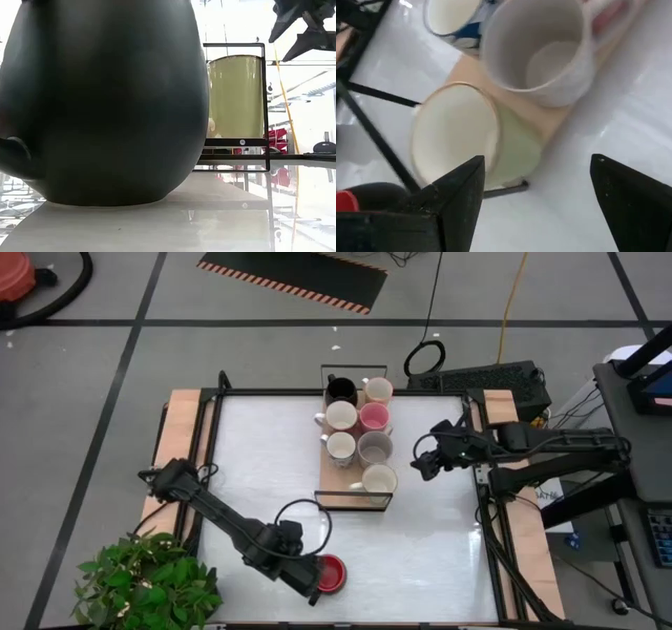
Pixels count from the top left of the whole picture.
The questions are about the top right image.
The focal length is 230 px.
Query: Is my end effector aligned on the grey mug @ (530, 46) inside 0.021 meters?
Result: no
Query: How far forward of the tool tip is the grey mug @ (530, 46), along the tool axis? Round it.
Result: To be level with the grey mug @ (530, 46), the gripper must still advance 20 centimeters.
